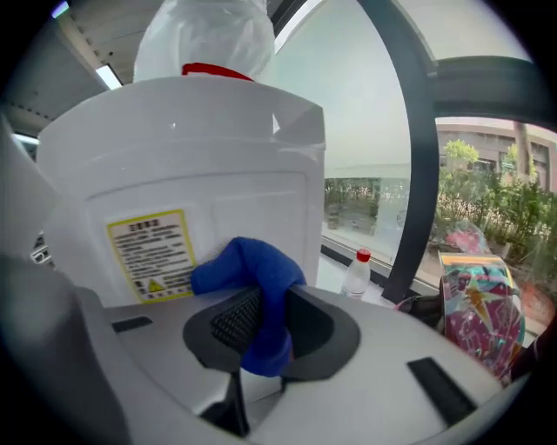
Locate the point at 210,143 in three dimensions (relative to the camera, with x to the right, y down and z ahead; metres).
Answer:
(-0.044, -0.051, 0.074)

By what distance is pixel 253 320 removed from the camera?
0.274 ft

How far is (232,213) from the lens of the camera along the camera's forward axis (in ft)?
0.301

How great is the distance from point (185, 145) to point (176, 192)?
3.1 cm

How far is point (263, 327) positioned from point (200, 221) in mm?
99

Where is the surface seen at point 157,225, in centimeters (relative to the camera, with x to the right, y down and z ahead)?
(-7.8, 0.3, 6.8)

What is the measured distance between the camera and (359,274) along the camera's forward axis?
270 mm

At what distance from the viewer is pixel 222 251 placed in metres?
0.091

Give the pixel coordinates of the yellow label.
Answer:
(153,243)

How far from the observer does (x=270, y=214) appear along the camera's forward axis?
10.7 centimetres

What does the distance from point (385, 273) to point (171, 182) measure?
0.634m

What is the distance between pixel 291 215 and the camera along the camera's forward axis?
0.118 m

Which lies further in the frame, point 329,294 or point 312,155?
point 312,155

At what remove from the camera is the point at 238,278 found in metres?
0.101

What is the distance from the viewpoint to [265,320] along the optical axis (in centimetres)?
9.3

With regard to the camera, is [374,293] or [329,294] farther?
[374,293]

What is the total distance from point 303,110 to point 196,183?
0.112 meters

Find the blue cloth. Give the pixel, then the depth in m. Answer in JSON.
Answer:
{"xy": [273, 276], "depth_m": 0.097}

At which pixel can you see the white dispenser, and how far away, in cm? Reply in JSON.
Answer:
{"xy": [201, 165], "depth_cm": 7.5}

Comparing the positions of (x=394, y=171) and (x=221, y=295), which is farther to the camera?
(x=394, y=171)
